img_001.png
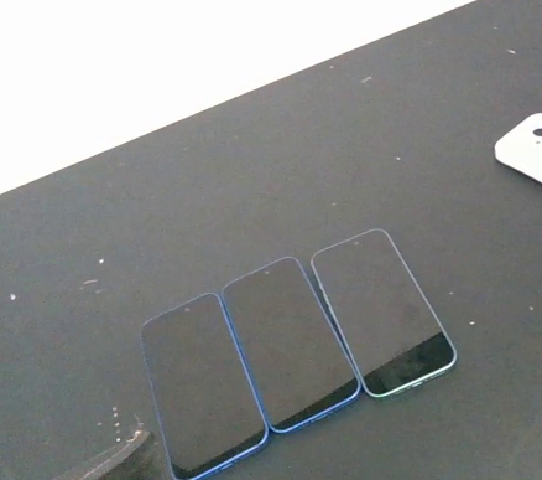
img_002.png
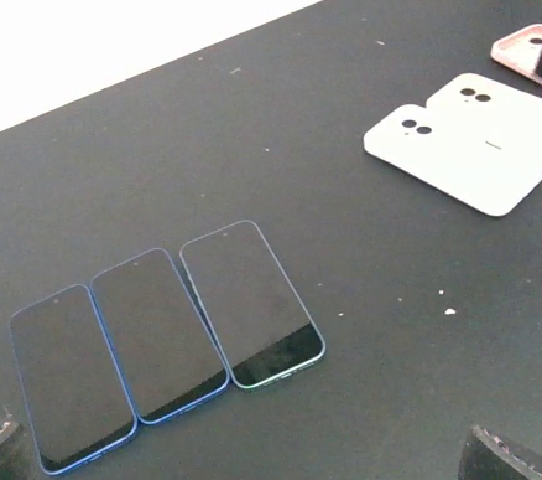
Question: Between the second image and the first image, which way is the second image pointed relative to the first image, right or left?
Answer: right

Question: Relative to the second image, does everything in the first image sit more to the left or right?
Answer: right

